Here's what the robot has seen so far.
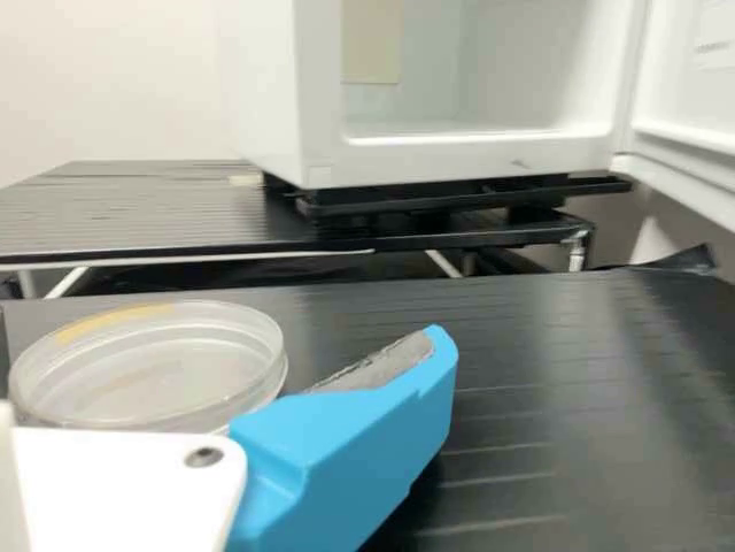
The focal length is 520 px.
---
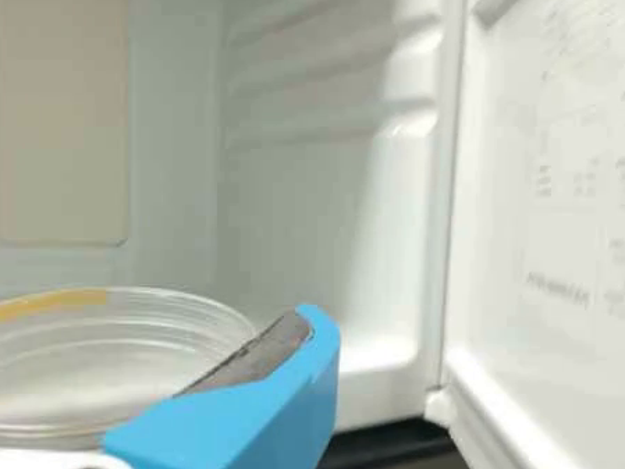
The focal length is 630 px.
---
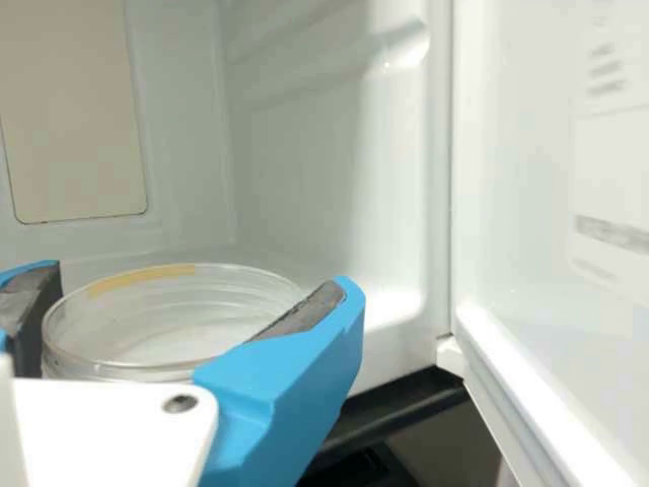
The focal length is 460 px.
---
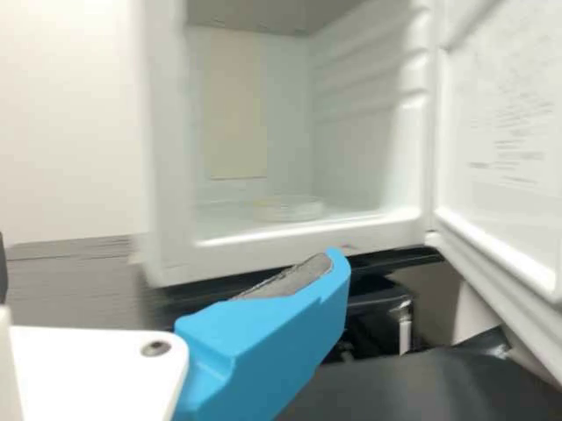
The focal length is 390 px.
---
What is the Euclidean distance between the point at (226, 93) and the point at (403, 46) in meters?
0.279 m
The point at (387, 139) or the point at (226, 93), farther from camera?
the point at (226, 93)
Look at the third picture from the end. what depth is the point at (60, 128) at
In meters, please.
0.484 m
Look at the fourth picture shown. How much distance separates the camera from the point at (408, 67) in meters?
0.440 m
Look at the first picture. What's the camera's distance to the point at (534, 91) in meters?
0.574 m
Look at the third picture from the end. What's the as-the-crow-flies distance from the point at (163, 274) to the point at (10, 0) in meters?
0.243 m
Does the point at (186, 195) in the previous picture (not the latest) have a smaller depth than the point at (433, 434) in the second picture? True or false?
false
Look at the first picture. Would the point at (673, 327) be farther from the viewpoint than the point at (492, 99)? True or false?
false
